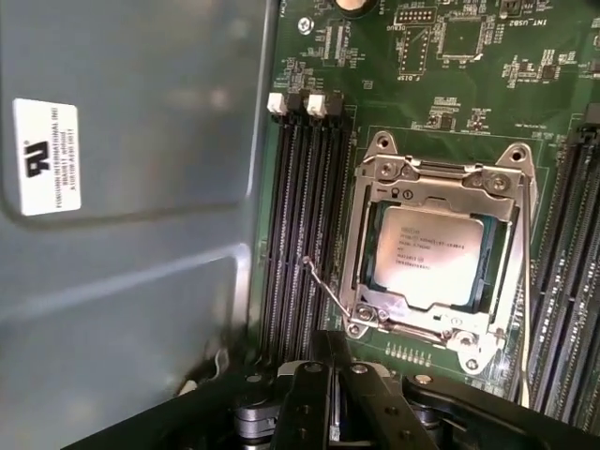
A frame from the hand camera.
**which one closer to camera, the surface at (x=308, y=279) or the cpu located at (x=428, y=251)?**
cpu located at (x=428, y=251)

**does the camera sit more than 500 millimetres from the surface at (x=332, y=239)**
no

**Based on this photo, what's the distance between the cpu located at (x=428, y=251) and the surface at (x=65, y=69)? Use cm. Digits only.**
14.5

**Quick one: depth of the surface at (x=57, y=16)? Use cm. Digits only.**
9.6

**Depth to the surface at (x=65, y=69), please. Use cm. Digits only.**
10.0

